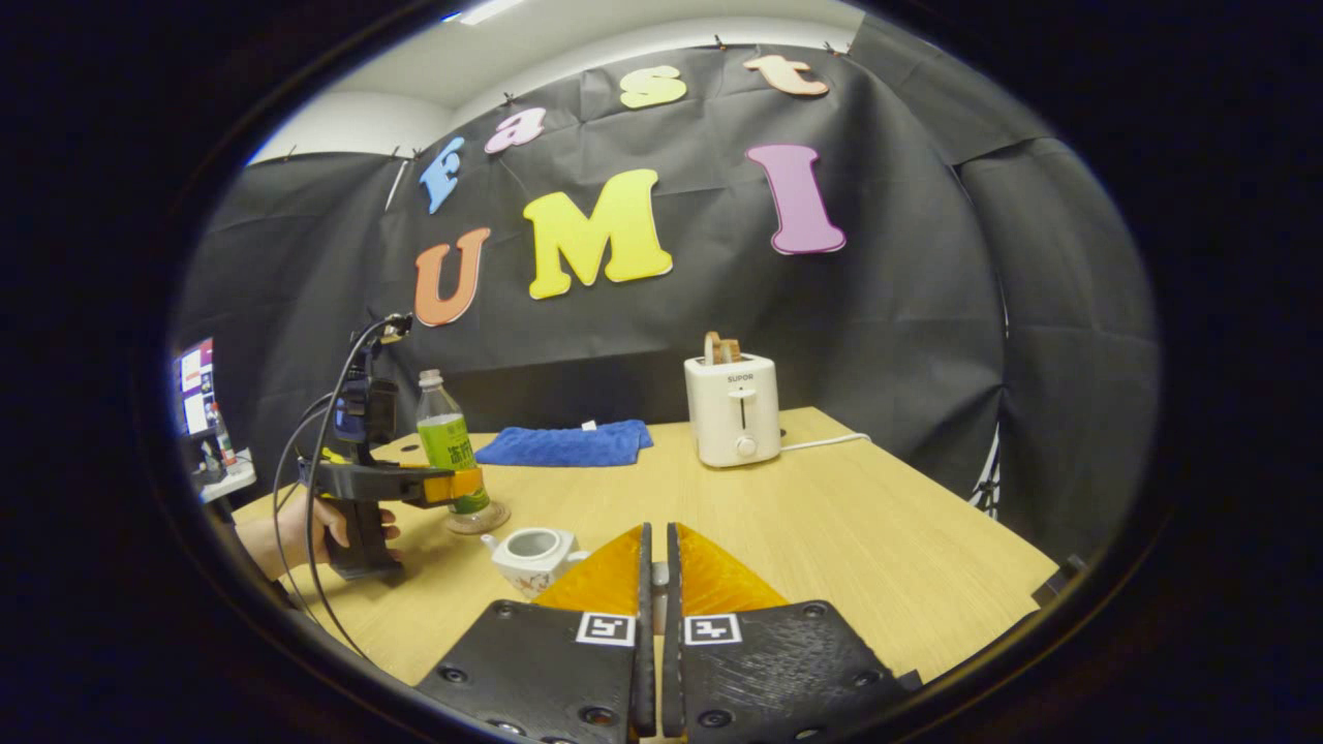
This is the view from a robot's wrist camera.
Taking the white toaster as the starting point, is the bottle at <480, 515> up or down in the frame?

Down

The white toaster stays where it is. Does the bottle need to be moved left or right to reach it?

Right

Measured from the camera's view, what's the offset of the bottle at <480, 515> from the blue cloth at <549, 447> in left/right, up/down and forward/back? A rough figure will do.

Left by 0.00 metres / down by 0.06 metres / back by 0.28 metres

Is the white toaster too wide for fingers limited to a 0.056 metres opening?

Yes

